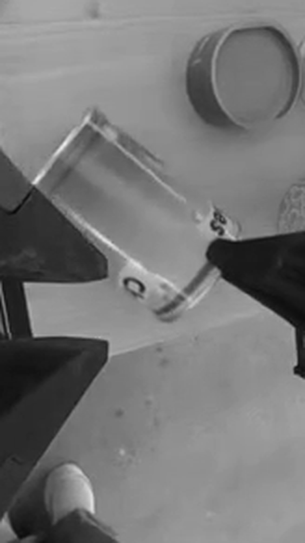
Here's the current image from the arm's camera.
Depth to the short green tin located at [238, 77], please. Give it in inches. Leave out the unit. 13.8
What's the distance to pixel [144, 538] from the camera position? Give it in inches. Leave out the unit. 58.3
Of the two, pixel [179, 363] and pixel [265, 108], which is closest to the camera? pixel [265, 108]
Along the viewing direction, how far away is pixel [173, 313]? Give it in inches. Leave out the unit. 12.4
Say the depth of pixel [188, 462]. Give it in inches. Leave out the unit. 58.9
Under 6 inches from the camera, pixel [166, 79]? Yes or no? No
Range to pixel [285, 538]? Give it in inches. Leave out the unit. 66.7
